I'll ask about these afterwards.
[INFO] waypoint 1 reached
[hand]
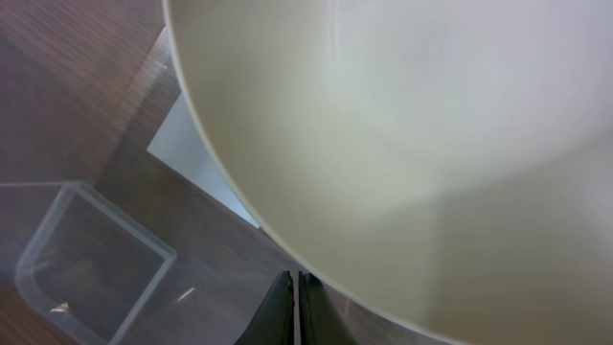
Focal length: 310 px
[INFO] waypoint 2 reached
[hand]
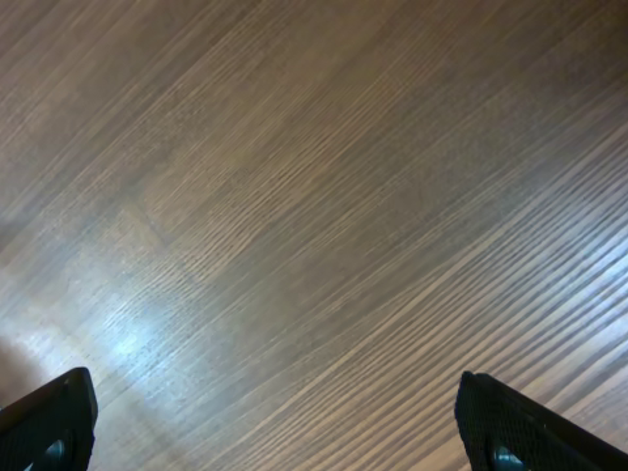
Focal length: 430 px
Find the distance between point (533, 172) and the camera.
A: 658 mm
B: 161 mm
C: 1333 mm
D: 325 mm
D
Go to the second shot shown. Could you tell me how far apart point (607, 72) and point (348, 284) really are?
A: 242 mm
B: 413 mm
A
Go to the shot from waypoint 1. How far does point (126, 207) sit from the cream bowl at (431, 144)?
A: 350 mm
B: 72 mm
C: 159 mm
C
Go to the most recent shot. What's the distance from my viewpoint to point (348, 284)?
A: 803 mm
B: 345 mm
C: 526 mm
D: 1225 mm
B
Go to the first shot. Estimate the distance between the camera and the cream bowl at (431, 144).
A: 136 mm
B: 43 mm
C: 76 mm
A
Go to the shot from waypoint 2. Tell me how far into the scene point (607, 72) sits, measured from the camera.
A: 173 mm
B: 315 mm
B
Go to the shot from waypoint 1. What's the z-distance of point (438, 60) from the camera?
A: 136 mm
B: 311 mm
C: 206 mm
A
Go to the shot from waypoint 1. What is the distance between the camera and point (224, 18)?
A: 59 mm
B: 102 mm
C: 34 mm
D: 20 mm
B
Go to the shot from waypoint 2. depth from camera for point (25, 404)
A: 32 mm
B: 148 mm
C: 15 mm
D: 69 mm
D
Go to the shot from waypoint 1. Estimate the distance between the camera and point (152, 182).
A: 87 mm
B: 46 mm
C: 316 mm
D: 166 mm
D
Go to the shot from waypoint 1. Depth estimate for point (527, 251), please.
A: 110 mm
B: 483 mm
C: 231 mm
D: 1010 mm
A
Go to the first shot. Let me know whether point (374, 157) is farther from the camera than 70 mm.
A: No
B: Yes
B
